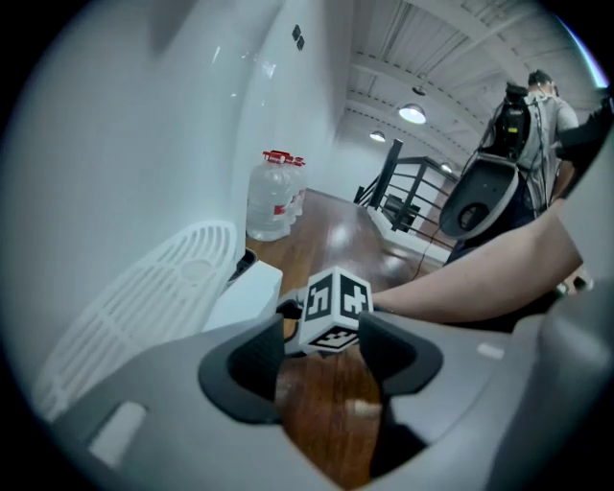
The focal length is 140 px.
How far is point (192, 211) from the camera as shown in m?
0.099

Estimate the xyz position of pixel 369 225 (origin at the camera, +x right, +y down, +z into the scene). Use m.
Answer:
(0.665, -0.190, 1.549)

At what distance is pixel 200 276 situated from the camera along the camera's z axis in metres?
0.072

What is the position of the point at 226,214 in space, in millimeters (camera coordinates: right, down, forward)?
(-81, -27, 127)

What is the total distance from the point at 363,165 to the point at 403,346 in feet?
14.641

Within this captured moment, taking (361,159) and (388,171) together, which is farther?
(361,159)

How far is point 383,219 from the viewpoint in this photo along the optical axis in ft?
5.156

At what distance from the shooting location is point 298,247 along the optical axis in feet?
2.814

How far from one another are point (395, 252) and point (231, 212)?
4.394 feet

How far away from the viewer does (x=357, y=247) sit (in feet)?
3.463

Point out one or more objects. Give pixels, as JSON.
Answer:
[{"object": "door", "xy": [246, 292]}]

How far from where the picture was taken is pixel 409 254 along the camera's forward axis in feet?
4.020

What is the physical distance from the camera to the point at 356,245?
3.524 feet

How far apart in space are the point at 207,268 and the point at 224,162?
89mm

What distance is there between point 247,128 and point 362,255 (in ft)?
3.265

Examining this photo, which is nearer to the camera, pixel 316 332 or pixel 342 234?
pixel 316 332

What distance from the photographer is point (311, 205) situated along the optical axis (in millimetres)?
1582

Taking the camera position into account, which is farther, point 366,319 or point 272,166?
point 272,166
